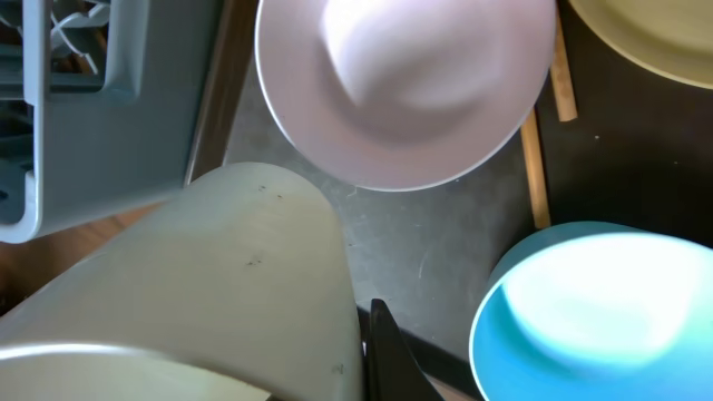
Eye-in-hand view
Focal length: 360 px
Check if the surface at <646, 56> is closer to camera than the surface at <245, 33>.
Yes
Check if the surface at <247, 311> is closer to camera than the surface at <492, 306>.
Yes
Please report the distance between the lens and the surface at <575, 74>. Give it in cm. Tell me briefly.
Close to 17.0 cm.
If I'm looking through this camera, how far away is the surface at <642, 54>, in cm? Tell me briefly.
Somewhere near 15.2 cm.
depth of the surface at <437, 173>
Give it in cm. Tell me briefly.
Roughly 16.1 cm.
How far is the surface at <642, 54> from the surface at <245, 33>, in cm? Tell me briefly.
Best guess: 19.3 cm.
